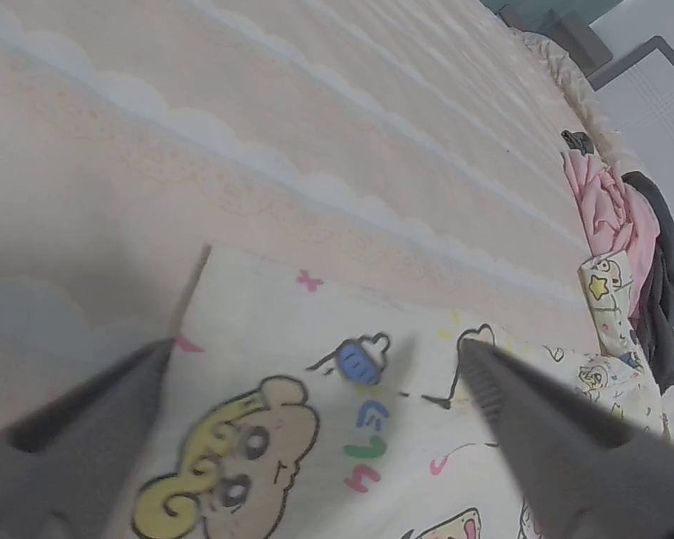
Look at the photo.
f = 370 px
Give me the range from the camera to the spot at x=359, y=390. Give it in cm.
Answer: Around 12.2 centimetres.
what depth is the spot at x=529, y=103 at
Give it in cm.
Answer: About 54.1 centimetres from the camera.
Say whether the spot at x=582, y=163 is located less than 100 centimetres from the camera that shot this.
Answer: yes
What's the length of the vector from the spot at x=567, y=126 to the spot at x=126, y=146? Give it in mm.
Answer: 880 millimetres
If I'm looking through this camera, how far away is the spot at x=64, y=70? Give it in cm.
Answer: It's 8.9 centimetres away.
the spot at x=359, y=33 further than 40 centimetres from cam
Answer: no
